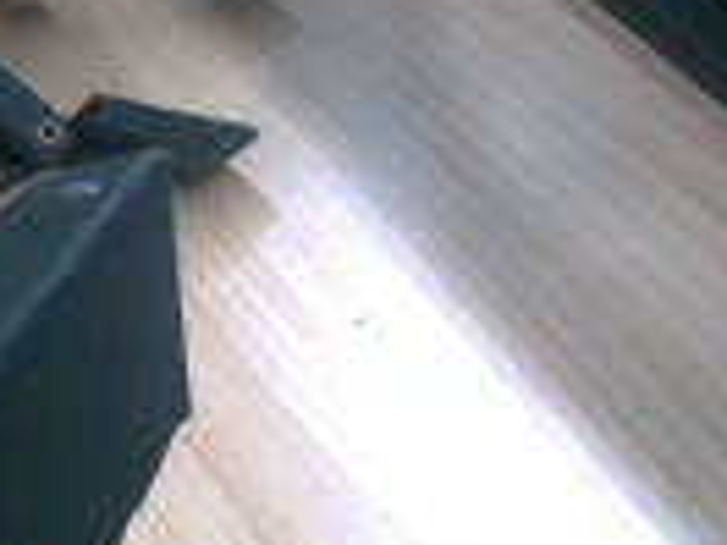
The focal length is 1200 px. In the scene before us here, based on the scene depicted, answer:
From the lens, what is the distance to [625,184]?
28.5cm

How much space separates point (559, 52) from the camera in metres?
0.310

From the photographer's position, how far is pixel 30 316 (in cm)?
7.6

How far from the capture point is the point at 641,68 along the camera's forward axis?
0.996 ft

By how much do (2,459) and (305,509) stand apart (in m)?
0.186

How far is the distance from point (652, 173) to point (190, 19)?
0.135m

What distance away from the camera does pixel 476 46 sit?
315 mm

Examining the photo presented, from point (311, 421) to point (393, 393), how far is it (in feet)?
0.061

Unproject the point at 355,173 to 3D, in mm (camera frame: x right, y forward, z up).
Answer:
(-1, 297, 25)

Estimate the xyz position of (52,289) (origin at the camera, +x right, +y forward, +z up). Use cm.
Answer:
(-1.9, 7.9, -0.1)

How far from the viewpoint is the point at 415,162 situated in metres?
0.297

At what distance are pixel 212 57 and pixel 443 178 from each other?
76 millimetres

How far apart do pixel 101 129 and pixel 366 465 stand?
9.4 cm

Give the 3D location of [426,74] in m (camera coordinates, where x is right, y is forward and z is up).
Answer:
(0.017, 0.312, 0.052)

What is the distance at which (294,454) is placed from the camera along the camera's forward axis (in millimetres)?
261

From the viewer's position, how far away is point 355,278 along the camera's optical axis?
28.2 cm

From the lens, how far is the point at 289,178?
29.9cm
